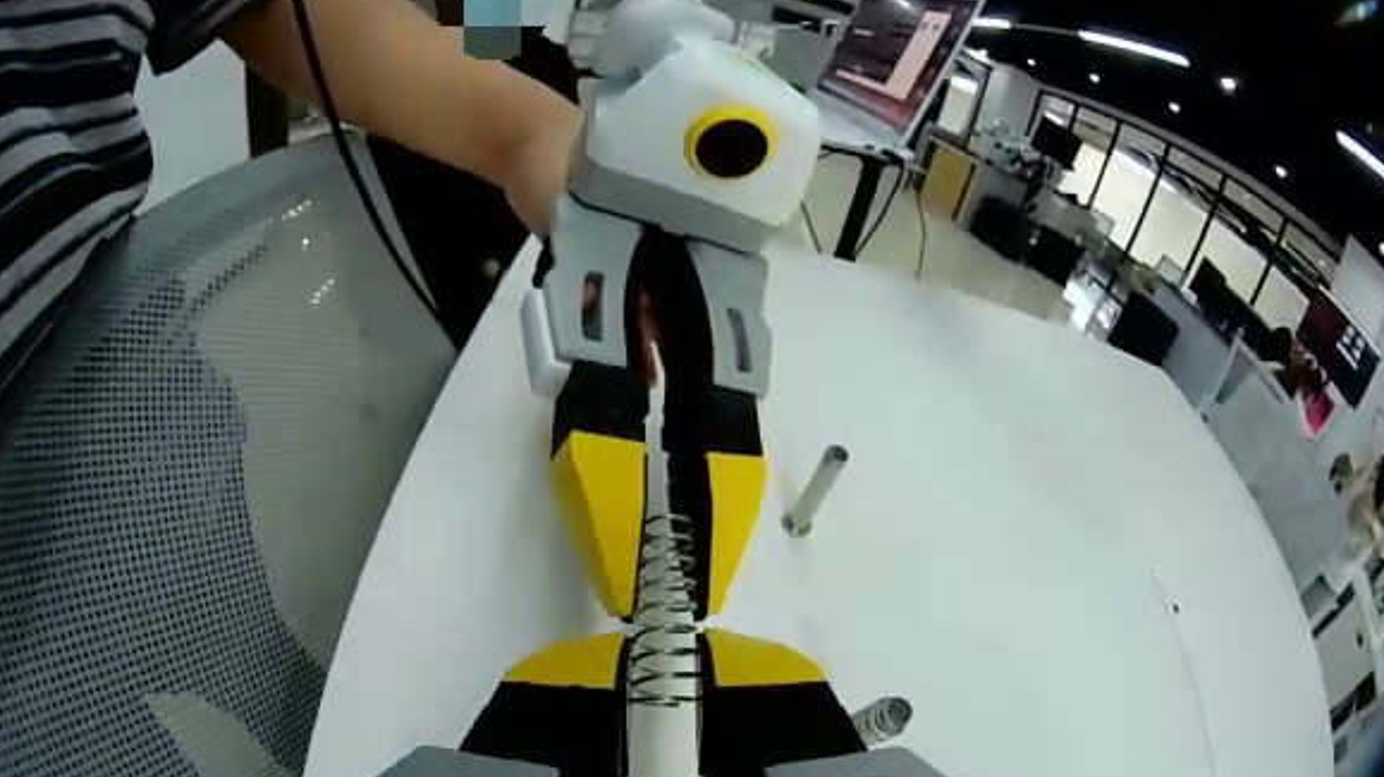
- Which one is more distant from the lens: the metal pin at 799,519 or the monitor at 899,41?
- The monitor.
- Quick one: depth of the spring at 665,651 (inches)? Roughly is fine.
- 5 in.
